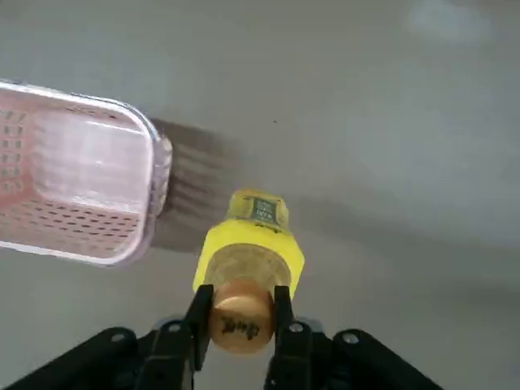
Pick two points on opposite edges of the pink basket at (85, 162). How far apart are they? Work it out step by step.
Actual size ~ 19.5 cm
Opposite edges: (62, 256), (90, 97)
Size in pixels = sqrt((90 - 62)**2 + (256 - 97)**2) = 161 px
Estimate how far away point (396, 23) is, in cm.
50.6
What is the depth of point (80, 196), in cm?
53.5
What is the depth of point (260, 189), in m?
0.545
